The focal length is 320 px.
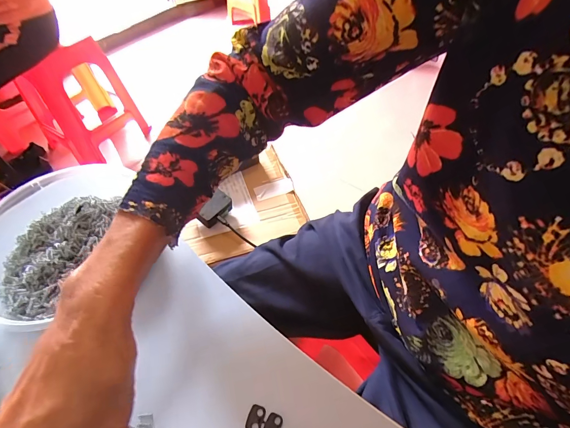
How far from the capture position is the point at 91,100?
1.750 m

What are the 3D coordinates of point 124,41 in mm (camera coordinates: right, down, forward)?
(-1138, -1218, 2253)

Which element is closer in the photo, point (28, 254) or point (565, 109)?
point (565, 109)

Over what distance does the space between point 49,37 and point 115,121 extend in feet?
1.280

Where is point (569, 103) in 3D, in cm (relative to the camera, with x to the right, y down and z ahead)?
(15.1, -5.8, 17.5)

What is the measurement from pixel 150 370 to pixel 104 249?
0.124 meters

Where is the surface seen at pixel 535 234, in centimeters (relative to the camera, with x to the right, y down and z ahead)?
(15.2, 1.3, 19.8)

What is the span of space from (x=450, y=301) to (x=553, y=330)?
0.090 metres

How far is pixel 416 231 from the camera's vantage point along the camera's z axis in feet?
1.132

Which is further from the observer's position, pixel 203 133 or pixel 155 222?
pixel 203 133

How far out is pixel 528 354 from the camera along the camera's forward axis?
0.236 m

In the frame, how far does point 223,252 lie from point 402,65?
0.469 meters

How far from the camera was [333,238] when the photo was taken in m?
0.498

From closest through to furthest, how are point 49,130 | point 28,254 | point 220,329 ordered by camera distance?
1. point 220,329
2. point 28,254
3. point 49,130

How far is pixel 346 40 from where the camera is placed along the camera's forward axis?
0.225 meters

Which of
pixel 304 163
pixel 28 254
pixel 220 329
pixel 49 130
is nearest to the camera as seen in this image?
pixel 220 329

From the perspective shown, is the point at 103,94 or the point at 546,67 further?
the point at 103,94

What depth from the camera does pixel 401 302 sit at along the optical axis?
1.202ft

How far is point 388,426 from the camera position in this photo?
23.7cm

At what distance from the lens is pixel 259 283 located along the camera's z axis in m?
0.528

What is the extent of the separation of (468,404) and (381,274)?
0.499ft

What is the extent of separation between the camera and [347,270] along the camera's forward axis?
1.521 feet

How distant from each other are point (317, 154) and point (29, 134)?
72.02 inches
